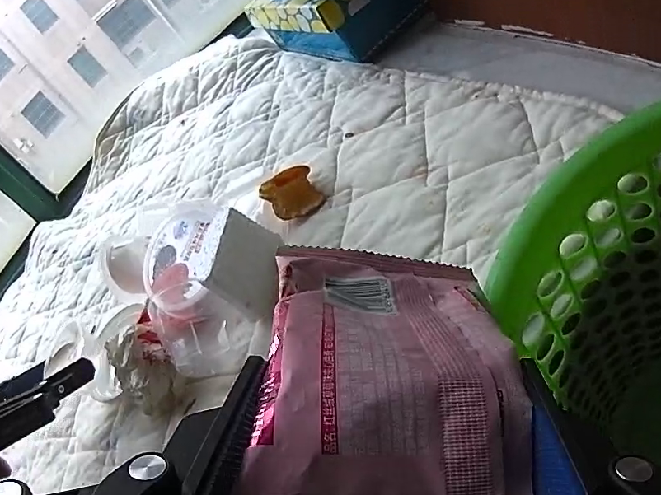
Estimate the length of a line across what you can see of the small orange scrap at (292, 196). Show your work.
Physical size ~ 4.2 cm
Endpoints: (278, 172), (305, 218)
Size in the image = sqrt((305 - 278)**2 + (218 - 172)**2) = 53 px
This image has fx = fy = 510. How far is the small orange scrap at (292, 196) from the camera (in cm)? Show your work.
Distance = focal length * physical size / size in the image = 510 * 4.2 / 53 = 40.4 cm
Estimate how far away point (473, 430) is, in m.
0.095
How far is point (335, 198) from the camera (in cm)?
38.9
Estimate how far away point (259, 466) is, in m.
0.085
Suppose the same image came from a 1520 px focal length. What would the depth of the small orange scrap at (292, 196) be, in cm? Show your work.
Distance = focal length * physical size / size in the image = 1520 * 4.2 / 53 = 120.5 cm
